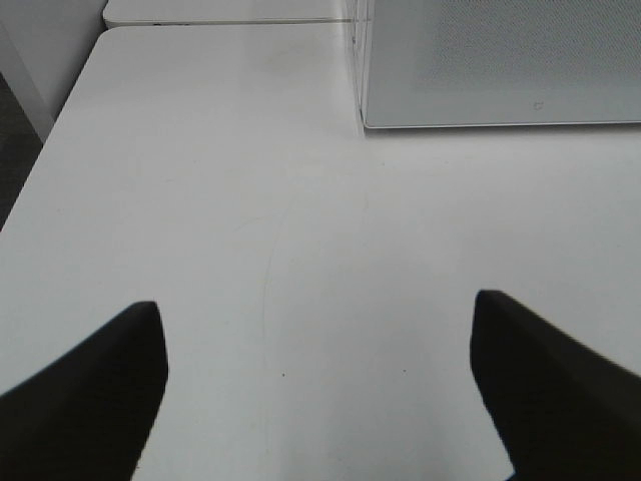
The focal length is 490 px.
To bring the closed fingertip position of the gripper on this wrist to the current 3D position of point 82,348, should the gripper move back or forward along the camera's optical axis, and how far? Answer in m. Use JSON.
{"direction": "back", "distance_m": 0.026}

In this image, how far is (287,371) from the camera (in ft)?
1.200

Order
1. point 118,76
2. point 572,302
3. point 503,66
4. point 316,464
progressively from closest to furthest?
1. point 316,464
2. point 572,302
3. point 503,66
4. point 118,76

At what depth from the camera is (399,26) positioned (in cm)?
41.8

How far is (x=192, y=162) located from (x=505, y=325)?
45.2 cm

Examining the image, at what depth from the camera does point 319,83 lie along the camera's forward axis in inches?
23.66

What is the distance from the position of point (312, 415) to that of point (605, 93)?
408 mm

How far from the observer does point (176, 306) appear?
0.403 m

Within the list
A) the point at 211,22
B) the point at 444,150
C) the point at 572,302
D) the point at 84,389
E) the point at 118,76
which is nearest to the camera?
the point at 84,389

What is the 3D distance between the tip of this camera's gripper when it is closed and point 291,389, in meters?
0.254

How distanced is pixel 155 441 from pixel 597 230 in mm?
398

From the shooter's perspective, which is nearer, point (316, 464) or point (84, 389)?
point (84, 389)

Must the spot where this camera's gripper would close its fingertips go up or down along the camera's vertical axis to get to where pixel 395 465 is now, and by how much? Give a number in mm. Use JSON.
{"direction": "down", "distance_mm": 129}

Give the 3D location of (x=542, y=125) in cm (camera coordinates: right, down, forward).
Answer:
(24.0, -10.0, 53.4)

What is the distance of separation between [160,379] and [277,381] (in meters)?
0.256

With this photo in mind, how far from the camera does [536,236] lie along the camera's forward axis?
0.441 meters

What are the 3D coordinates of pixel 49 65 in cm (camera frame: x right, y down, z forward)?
(-29.9, -17.0, 55.5)

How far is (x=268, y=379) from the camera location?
0.362 meters

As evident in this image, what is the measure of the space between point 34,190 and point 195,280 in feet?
0.668

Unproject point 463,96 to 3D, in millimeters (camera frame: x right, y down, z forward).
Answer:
(140, -118, 480)

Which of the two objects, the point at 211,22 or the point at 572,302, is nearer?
the point at 572,302

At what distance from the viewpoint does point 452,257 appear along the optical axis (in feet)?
1.410

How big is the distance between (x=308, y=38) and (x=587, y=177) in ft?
1.269

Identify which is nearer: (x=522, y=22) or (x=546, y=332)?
(x=546, y=332)

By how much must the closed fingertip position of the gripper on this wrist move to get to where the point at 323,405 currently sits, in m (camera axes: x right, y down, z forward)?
(0.003, 0.099, 0.228)

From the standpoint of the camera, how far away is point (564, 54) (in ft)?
1.469

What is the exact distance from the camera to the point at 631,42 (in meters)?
0.441
